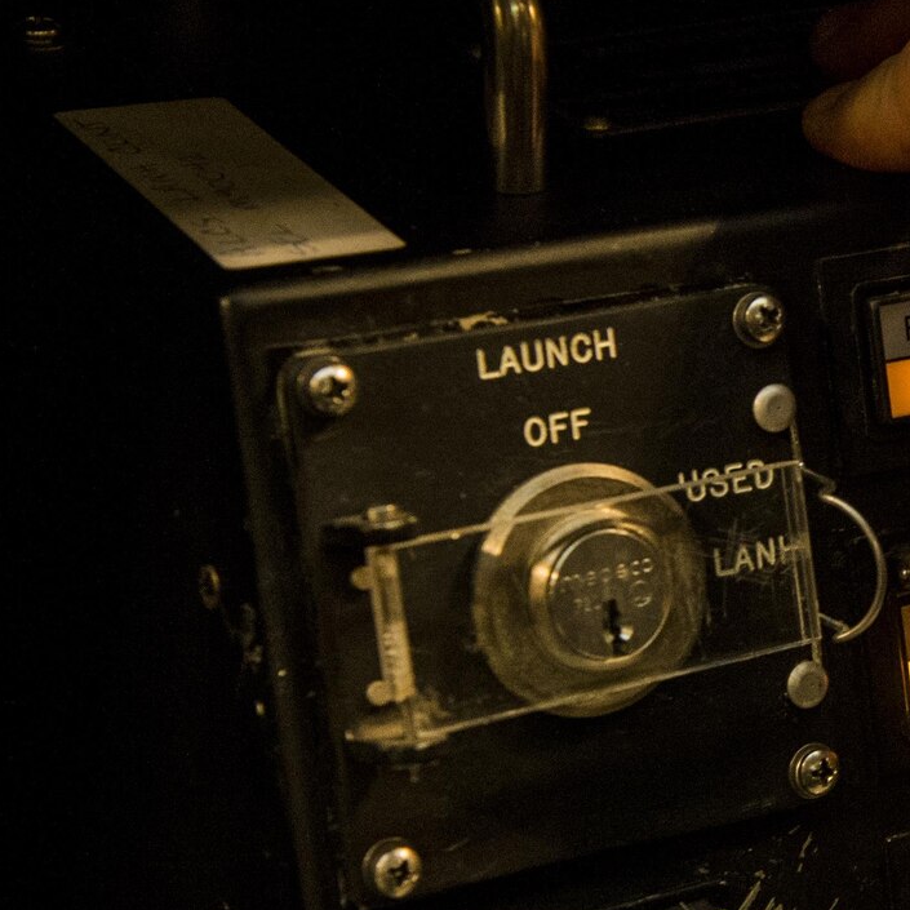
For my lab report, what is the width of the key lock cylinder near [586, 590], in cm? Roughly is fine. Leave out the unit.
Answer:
3
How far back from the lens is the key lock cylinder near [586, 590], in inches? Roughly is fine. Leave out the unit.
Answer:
17
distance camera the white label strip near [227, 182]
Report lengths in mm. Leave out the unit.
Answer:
456
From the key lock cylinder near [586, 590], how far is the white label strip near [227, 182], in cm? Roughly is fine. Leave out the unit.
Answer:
7
